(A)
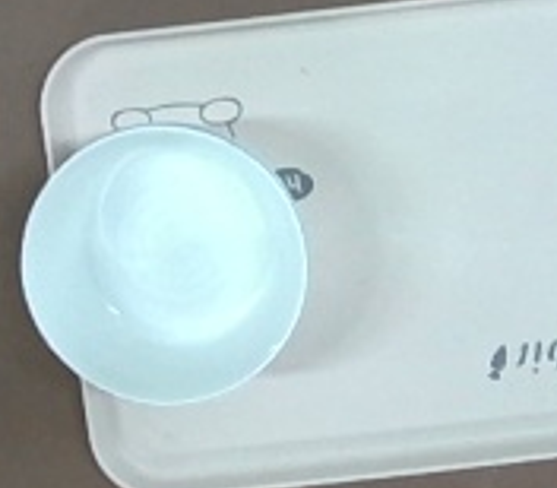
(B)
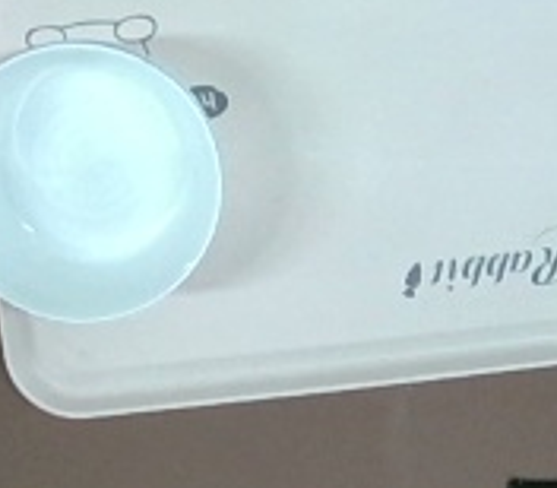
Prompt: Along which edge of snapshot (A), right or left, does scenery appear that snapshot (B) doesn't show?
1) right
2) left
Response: 2

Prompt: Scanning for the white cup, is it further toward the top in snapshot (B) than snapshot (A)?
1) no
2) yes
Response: 2

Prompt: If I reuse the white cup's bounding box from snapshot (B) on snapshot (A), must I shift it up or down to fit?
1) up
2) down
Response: 2

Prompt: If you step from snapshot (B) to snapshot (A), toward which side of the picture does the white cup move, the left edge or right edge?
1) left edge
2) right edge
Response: 2

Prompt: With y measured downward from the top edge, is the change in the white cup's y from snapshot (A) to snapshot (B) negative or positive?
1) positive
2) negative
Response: 2

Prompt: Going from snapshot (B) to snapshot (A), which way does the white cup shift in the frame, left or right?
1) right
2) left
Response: 1

